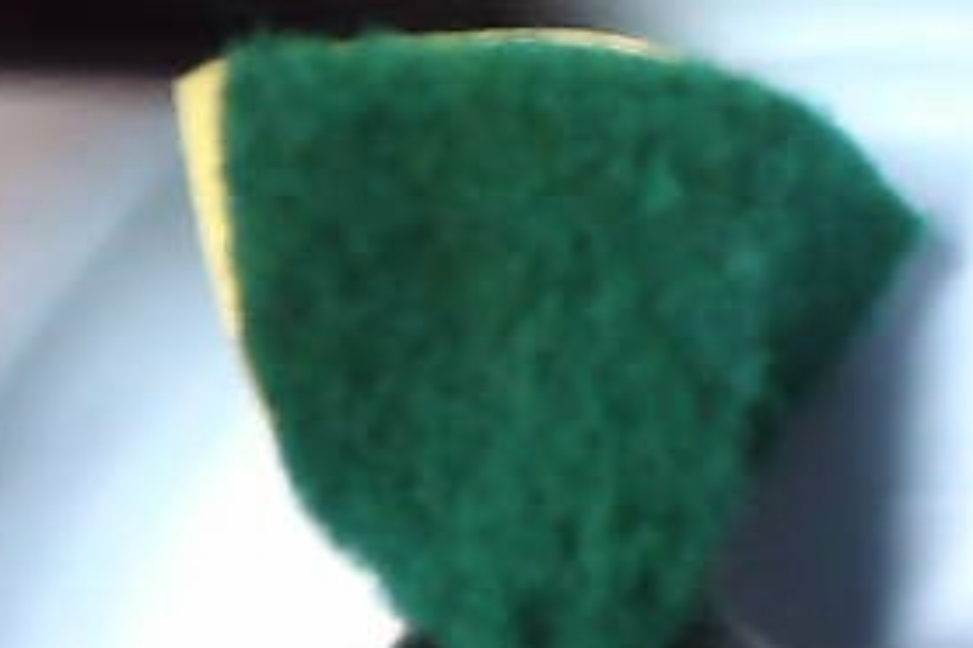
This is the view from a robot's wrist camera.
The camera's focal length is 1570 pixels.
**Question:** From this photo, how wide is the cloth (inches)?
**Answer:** 2.1 inches.

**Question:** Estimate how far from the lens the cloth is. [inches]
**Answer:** 4.7 inches.

